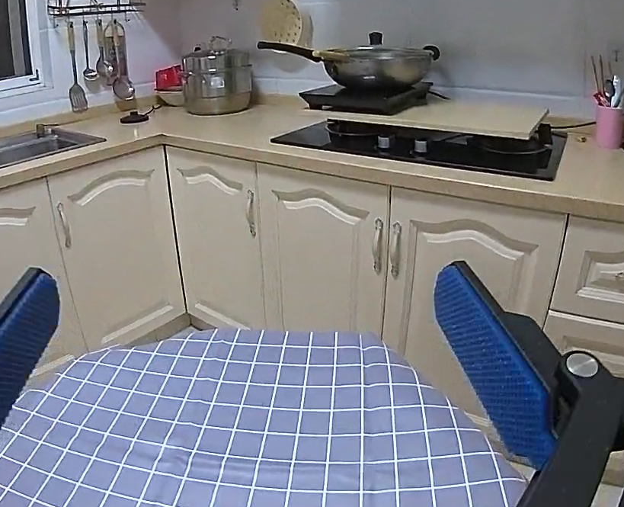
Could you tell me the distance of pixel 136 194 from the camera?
1442mm

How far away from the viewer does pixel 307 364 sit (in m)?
0.591

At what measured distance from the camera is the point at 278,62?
5.806 feet

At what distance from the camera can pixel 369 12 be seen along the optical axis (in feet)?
4.800

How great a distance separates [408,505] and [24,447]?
399 millimetres

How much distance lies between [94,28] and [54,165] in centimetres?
88.1

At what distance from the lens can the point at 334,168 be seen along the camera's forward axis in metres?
1.115

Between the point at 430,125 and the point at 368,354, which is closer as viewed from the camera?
the point at 368,354

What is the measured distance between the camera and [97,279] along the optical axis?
140.3 cm

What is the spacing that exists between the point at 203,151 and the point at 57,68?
86.2 centimetres

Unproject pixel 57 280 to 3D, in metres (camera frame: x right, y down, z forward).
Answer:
(-0.758, 0.114, 1.285)

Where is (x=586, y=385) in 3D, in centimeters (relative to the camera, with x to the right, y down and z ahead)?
(5.1, 2.8, 7.5)

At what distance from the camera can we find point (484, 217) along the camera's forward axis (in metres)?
0.948

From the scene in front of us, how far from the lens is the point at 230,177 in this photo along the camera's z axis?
4.424 ft

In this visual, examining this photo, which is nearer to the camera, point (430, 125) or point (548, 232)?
point (548, 232)

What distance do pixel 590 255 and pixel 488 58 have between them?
0.768m

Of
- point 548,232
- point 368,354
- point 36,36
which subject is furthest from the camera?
point 36,36
